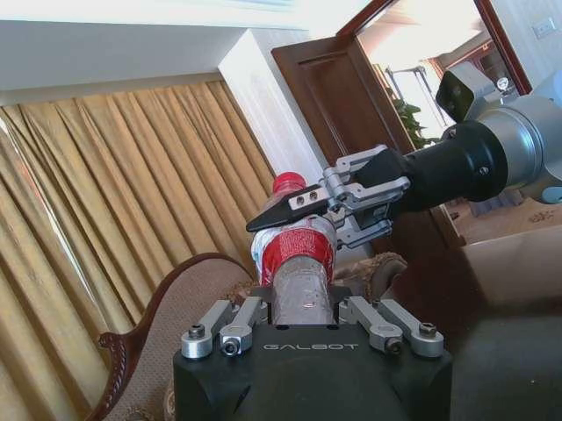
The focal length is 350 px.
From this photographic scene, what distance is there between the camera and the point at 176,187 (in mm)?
2535

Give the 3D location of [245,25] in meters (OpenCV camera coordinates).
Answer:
(-0.243, -1.253, 2.271)

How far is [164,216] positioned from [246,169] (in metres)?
0.859

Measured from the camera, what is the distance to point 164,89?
274.8 centimetres

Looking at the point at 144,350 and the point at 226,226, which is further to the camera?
the point at 226,226

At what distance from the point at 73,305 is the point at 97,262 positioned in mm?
274

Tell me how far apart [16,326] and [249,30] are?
219.7 cm

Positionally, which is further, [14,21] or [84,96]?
[84,96]

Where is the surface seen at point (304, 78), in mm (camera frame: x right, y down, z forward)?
(144, -898, 2264)

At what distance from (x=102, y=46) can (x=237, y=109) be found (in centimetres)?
144.5

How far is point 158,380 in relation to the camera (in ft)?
4.884

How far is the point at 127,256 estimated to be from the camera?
2.186 m

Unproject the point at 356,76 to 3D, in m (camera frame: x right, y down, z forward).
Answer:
(0.542, -1.018, 2.531)

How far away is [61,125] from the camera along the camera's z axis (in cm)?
216.6

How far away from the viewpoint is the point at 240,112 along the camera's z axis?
3124mm

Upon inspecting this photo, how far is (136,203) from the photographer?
2.323m

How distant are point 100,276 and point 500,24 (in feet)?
9.547

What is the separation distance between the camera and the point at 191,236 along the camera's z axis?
250.0 cm

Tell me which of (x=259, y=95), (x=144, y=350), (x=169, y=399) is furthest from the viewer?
(x=259, y=95)

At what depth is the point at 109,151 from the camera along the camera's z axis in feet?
7.596

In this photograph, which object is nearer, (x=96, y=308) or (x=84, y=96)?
(x=96, y=308)

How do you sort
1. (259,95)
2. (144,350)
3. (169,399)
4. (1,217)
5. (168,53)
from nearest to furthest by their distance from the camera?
(169,399)
(144,350)
(1,217)
(168,53)
(259,95)

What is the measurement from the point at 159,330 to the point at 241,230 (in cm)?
121.4
